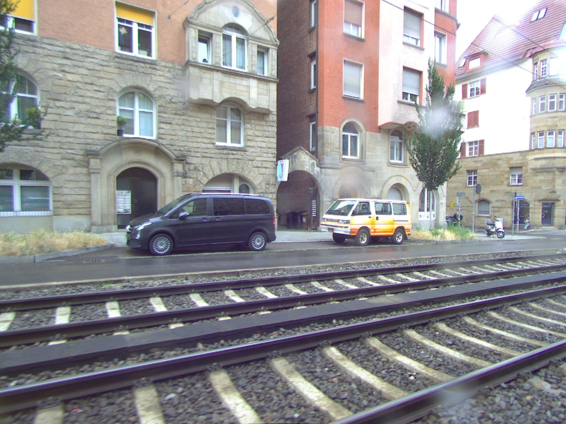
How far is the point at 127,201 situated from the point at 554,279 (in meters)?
14.8

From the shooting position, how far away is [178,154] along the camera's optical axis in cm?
1498

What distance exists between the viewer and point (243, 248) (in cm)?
1209

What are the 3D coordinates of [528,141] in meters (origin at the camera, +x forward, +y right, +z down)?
(34.35, 24.38, -6.76)

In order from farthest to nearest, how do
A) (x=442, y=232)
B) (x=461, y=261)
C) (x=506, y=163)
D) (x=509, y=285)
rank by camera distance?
(x=506, y=163) → (x=442, y=232) → (x=461, y=261) → (x=509, y=285)

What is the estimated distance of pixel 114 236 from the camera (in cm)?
1304

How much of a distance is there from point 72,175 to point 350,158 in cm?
1389

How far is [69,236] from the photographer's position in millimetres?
10266

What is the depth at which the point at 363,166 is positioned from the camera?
20784 millimetres

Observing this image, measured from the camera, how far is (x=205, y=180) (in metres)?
16.4

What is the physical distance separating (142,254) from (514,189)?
124ft

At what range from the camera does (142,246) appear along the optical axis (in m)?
10.4

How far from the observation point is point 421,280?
725cm

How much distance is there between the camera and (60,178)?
13.1m

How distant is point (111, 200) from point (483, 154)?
38.3 meters

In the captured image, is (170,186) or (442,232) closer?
(170,186)

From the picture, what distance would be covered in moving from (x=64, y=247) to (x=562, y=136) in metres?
40.8

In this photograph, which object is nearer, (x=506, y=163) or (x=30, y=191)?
(x=30, y=191)

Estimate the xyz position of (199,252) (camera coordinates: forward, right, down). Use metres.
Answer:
(11.09, -2.64, 1.23)

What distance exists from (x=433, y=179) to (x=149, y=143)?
553 inches

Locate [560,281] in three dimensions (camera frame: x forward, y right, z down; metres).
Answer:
(8.21, 6.63, 1.60)

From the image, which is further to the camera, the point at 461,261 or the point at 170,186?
the point at 170,186

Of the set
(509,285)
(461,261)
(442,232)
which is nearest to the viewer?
(509,285)
